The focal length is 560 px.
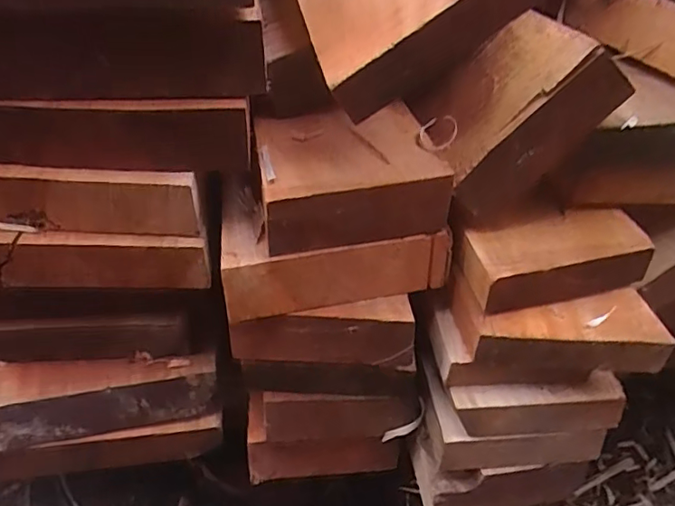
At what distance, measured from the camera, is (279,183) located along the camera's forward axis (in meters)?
0.34

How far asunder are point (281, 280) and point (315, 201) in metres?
0.06

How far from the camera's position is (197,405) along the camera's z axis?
17.83 inches

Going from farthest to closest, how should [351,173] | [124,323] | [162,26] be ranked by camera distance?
[124,323] → [351,173] → [162,26]

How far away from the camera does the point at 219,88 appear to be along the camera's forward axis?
0.33 metres

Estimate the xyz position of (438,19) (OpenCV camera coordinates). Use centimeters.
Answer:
(5.1, -11.8, 28.4)

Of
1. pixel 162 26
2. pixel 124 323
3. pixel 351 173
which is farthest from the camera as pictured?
pixel 124 323

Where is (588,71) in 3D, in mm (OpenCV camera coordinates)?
(149, -108, 336)

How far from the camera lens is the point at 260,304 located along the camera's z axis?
0.36 meters

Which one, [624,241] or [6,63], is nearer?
[6,63]

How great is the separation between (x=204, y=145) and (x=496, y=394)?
25.4 centimetres

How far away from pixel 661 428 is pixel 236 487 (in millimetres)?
572

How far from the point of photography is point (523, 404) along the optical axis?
386mm

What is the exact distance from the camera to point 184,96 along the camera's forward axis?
0.33 metres

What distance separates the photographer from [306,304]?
0.37 m

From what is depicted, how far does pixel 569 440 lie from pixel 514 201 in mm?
179

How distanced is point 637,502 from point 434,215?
55.3cm

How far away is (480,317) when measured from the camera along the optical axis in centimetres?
36.9

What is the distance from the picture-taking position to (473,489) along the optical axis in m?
0.41

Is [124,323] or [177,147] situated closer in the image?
[177,147]

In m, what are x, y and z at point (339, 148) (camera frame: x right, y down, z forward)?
(0.002, -0.069, 0.375)

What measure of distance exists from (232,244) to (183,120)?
0.273ft

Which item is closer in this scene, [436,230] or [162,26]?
[162,26]
